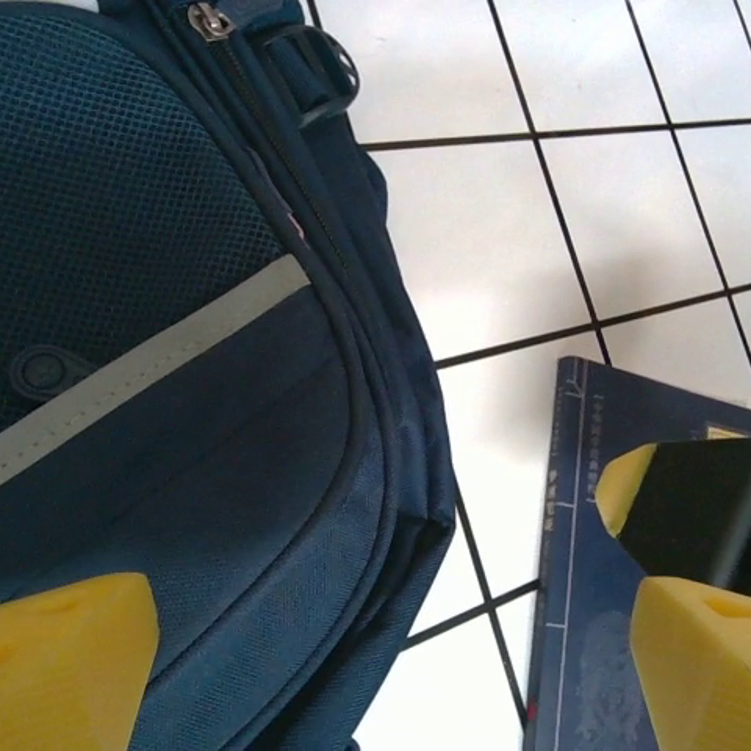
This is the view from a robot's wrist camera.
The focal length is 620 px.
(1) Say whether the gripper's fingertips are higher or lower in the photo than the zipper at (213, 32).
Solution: The gripper's fingertips are lower in the photo.
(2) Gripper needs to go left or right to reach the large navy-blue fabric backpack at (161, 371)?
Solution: Left, judging by the image.
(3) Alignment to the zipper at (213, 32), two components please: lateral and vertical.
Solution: Approximately 0.055 meters left and 0.084 meters up.
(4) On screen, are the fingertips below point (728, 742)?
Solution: No.
